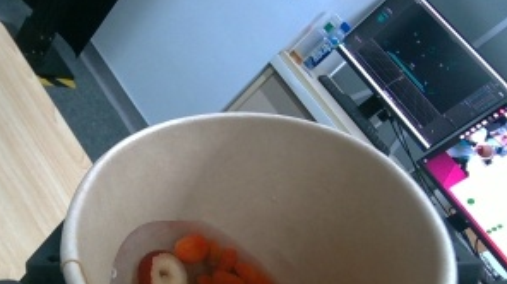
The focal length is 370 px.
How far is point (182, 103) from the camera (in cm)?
161.9
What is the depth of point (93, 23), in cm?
145.0
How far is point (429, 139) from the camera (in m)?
1.57
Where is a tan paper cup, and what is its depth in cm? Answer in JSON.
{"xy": [271, 177], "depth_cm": 11.8}
